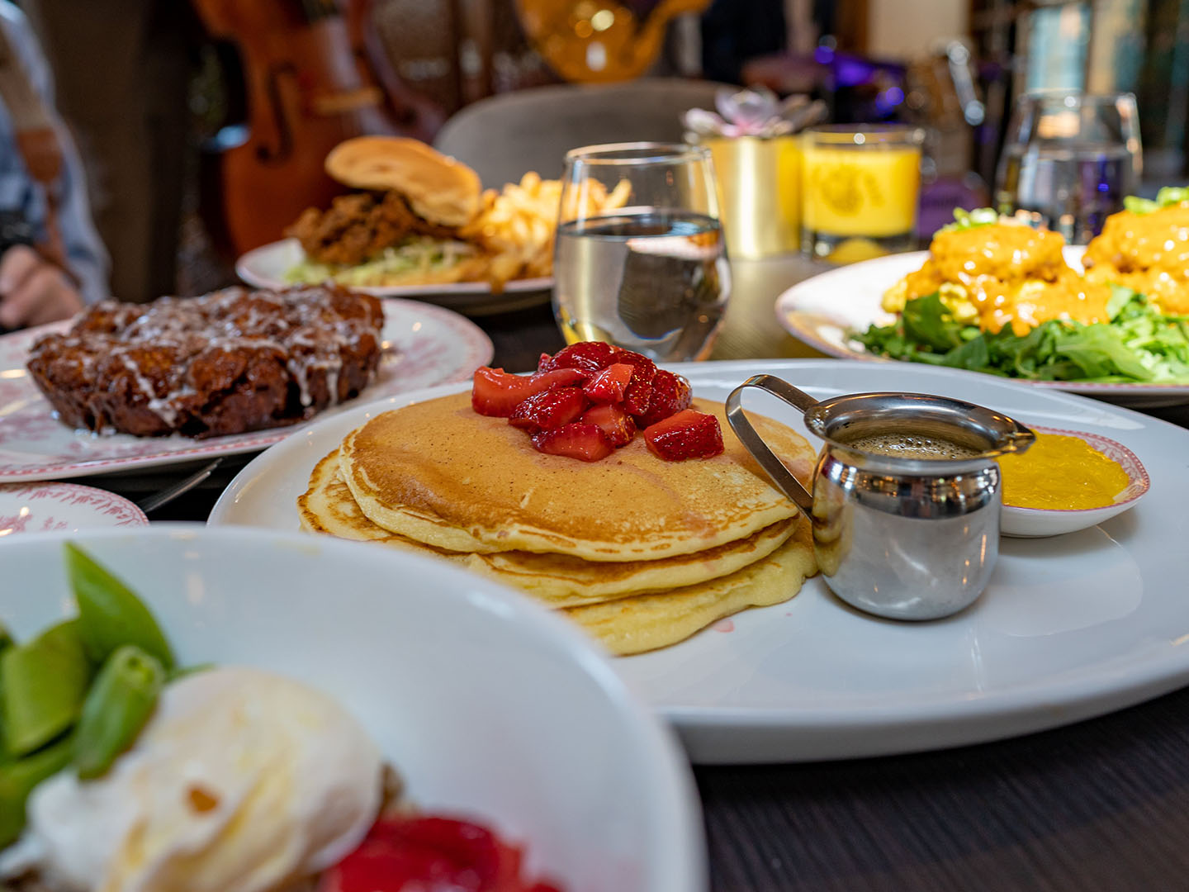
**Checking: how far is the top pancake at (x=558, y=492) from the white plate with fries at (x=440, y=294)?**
32.1 cm

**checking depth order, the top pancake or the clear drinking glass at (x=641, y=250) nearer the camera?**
The top pancake

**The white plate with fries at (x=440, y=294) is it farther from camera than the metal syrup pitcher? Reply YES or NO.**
YES

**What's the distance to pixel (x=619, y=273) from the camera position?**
51.6 cm

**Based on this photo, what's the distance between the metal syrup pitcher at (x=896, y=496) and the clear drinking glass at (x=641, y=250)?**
18.8 cm

